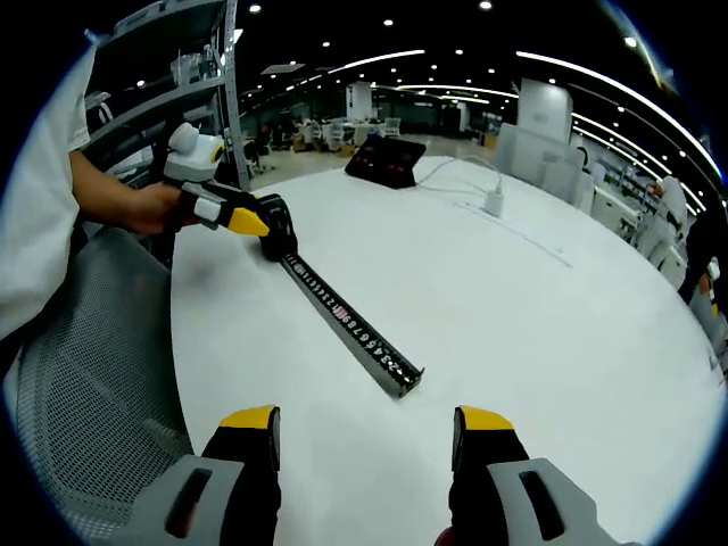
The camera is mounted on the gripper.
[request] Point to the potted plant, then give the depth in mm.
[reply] I don't see a potted plant.
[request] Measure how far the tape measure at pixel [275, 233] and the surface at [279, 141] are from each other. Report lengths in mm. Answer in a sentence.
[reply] The tape measure at pixel [275, 233] and the surface at [279, 141] are 5754 millimeters apart.
